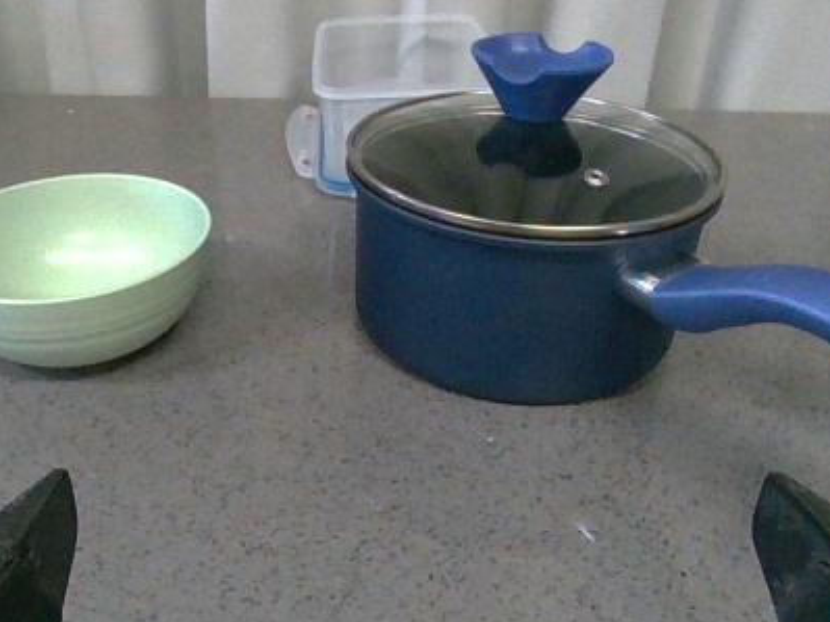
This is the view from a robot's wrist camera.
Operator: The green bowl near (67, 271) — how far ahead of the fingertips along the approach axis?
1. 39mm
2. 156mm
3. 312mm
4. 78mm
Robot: 3
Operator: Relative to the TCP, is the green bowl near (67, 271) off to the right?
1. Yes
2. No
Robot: 2
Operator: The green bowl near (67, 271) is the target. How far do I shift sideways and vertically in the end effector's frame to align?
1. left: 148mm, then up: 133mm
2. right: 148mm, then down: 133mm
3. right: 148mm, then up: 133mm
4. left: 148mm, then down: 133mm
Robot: 4
